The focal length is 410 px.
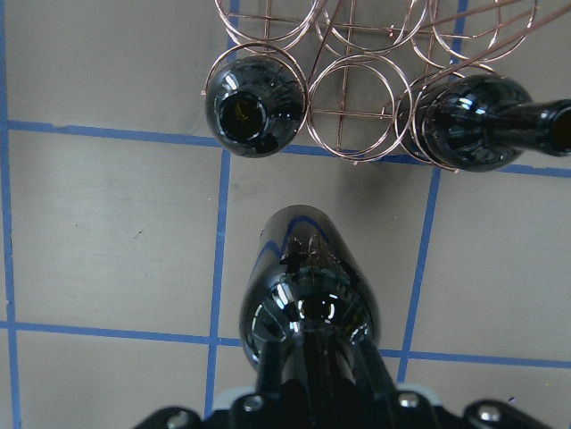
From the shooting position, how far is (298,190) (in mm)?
468

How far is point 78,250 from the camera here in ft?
1.57

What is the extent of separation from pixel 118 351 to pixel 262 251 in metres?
0.35

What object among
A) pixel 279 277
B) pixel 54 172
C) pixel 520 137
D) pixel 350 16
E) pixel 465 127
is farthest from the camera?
pixel 54 172

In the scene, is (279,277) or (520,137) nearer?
(279,277)

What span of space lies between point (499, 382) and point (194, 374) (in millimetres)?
385

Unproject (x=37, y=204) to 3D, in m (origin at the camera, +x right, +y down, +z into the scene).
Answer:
(-0.287, -0.008, 0.467)

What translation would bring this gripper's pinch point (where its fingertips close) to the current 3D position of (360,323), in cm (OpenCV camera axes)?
(2.1, -1.0, 2.4)

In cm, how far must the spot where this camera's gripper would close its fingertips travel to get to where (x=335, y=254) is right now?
7.0

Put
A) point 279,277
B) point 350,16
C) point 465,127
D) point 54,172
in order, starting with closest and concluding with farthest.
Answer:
point 279,277
point 465,127
point 350,16
point 54,172

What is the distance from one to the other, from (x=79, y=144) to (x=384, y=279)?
14.96 inches

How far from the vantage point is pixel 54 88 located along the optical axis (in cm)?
44.1

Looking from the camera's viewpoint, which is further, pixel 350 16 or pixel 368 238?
pixel 368 238

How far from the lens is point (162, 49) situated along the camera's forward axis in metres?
0.43

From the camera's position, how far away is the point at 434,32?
428 mm

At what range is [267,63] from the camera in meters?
0.29

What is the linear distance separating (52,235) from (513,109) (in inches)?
18.76

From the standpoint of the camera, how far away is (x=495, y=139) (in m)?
0.27

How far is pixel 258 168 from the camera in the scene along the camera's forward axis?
1.516ft

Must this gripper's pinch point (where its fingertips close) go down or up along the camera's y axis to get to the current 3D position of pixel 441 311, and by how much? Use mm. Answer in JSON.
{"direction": "down", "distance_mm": 61}

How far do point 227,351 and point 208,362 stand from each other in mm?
29

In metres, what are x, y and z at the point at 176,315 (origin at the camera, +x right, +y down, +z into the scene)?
(-0.138, 0.125, 0.497)

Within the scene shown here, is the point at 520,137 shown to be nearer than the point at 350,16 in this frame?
Yes

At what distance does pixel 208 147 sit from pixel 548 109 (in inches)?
13.08

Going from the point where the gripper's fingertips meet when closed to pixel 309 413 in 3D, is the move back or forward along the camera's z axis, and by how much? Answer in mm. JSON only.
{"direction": "back", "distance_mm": 43}

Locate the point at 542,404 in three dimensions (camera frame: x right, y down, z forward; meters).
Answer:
(0.326, 0.250, 0.530)

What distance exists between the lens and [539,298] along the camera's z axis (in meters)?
0.50
